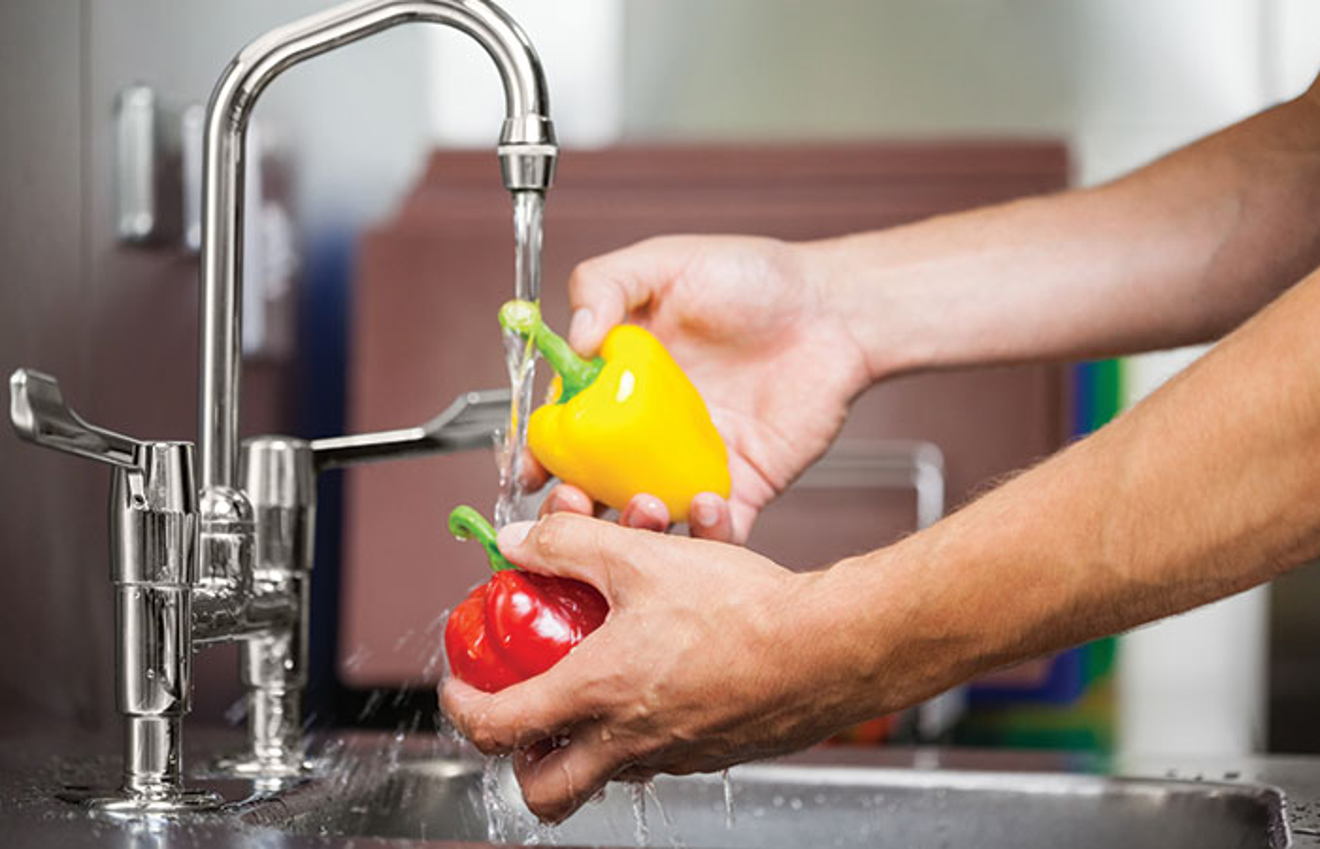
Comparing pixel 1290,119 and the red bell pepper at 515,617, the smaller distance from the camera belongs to the red bell pepper at 515,617.
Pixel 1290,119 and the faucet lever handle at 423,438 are 0.4 meters apart.
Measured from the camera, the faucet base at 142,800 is 1.1 meters away.
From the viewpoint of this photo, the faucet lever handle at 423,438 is 1.2 meters away.
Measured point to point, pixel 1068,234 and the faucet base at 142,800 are 0.5 meters apart.
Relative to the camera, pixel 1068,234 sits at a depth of 1.3 meters.
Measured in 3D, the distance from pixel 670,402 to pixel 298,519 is 0.2 meters.
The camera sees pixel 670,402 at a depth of 1.2 meters.
